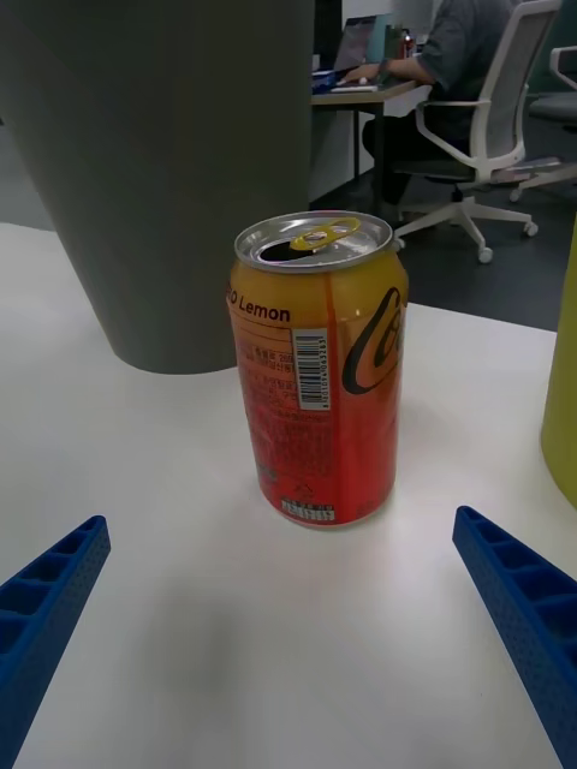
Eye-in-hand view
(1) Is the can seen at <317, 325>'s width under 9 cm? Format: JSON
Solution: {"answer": true}
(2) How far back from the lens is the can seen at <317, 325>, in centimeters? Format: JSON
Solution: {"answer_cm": 14.7}
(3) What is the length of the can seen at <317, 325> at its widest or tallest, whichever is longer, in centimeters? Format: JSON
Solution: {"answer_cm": 12.9}
